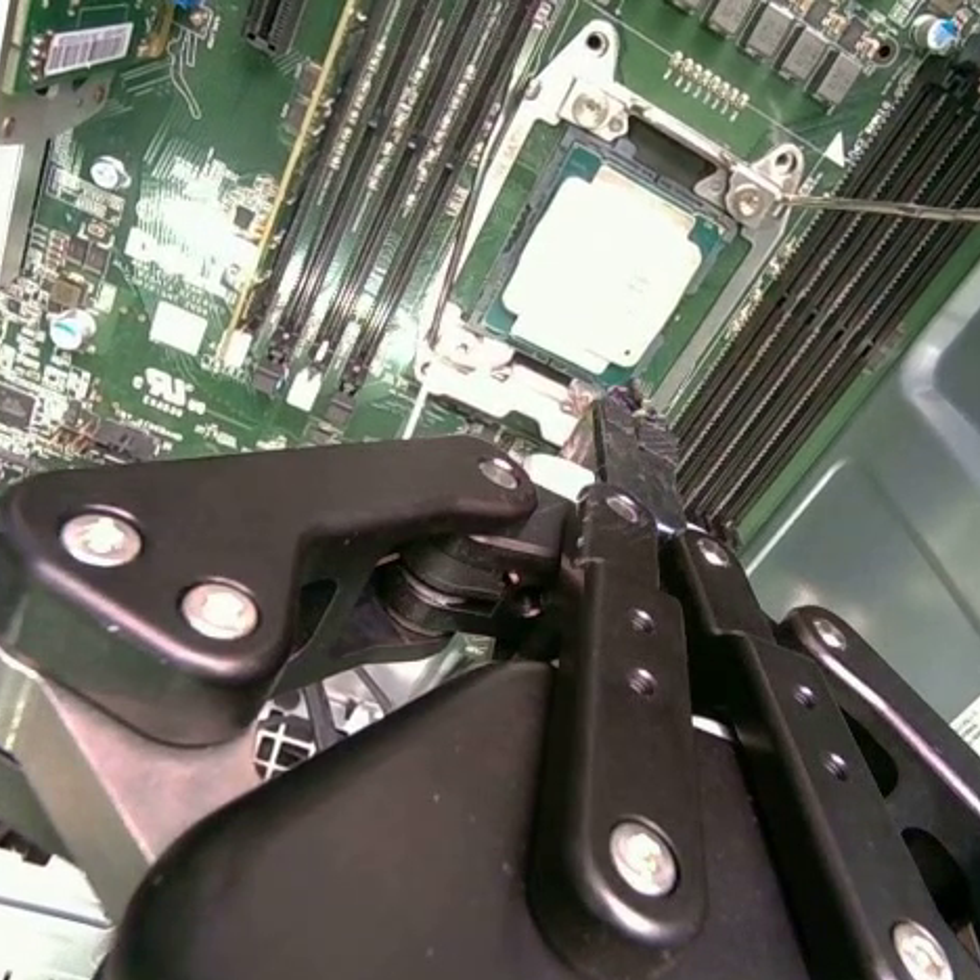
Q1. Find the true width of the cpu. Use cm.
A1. Approximately 4.3 centimetres

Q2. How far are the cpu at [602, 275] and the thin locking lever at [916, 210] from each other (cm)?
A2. Approximately 7.9 centimetres

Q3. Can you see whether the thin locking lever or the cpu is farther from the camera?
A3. The cpu

